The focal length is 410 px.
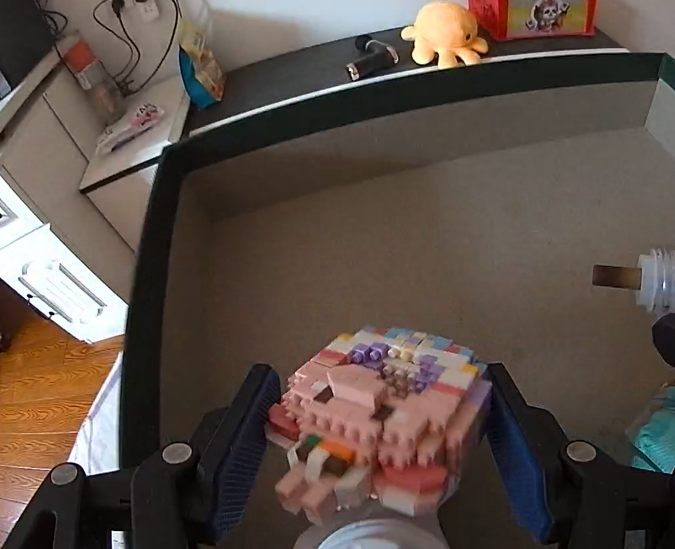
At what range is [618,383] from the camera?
0.124 m

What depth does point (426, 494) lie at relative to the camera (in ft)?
0.243

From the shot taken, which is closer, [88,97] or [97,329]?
[88,97]

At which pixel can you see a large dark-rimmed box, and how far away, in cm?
(144,255), 14.6 cm

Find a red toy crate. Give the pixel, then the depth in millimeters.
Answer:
(531, 2), 780 millimeters

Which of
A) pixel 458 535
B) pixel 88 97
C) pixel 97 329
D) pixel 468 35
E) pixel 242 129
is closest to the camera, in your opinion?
pixel 458 535

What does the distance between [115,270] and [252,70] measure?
25.73 inches

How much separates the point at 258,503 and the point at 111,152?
99.9 centimetres

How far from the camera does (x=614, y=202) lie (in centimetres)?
16.9

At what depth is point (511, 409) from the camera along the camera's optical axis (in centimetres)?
8.6

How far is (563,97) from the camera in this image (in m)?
0.177

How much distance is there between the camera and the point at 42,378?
3.624ft

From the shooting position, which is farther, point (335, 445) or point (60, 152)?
point (60, 152)

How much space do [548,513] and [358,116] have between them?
6.72 inches

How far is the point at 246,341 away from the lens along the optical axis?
16.8cm

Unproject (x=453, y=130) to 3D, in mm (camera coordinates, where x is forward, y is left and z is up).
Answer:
(190, -57, 72)

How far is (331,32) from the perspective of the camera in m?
1.017

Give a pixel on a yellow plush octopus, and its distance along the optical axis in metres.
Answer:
[444,32], 0.778 metres

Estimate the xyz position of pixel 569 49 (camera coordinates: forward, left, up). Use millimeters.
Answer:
(810, -584, 581)

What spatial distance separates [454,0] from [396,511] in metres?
1.259
